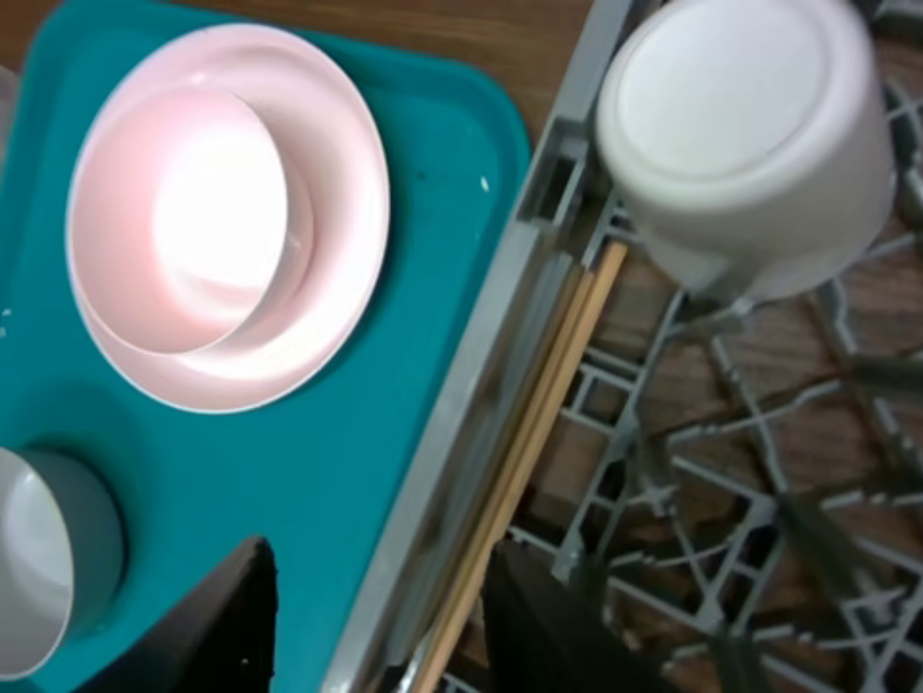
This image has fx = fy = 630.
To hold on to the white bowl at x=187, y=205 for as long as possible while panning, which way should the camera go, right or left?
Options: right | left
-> left
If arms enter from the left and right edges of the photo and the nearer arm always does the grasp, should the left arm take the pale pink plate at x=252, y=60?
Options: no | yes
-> yes
